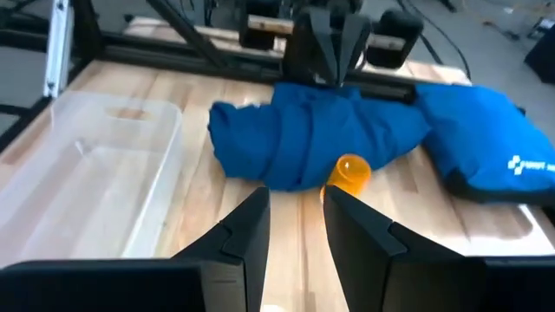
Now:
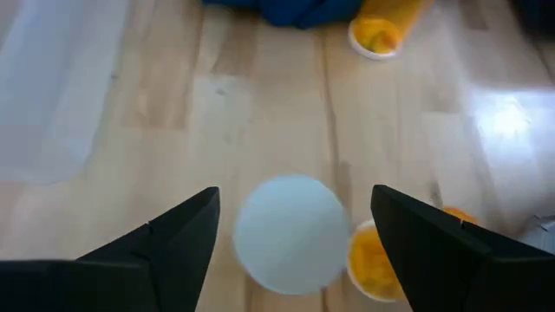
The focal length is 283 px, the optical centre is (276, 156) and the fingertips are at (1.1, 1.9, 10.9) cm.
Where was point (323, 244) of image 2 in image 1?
out of view
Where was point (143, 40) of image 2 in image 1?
[185, 197]
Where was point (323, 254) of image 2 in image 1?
out of view
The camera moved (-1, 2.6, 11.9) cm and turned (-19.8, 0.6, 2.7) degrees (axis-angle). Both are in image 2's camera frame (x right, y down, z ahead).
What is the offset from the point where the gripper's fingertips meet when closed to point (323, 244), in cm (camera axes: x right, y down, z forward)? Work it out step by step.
In image 1: out of view, so can't triangulate
Depth by eye: about 11.3 cm
Right of the camera = (x - centre x) * depth / focal length = (323 - 276) * 11.3 / 283 = 1.9 cm
Down from the camera = (y - centre y) * depth / focal length = (244 - 156) * 11.3 / 283 = 3.5 cm
Offset = (right, down, depth) - fingertips = (1.9, 3.5, 11.3) - (1.1, 1.9, 10.9) = (0.8, 1.6, 0.4) cm
If I closed now, would that point be between the fingertips? maybe
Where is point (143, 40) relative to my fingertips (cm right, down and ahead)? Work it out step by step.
In image 1: (185, 197)
Lens distortion: small
With the camera's turn undone = (185, 197) rotated by (19.8, -0.6, -2.7) degrees = (181, 103)
Parallax in y = 103 - 40 = 63 px
Pixels from centre = 103 - 156 = -53 px
Depth = (focal length * move down - pixels from centre * move ahead) / parallax = (283 * 2.6 - (-53) * 11.9) / 63 = (735.8 - (-630.7)) / 63 = 1366.5 / 63 = 21.7 cm
Right of the camera = (x - centre x) * depth / focal length = (143 - 276) * 21.7 / 283 = -10.2 cm
Down from the camera = (y - centre y) * depth / focal length = (40 - 156) * 21.7 / 283 = -8.9 cm
Offset = (right, down, depth) - fingertips = (-10.2, -8.9, 21.7) - (1.1, 1.9, 10.9) = (-11.3, -10.8, 10.8) cm
If I closed now, would that point be between the fingertips? no
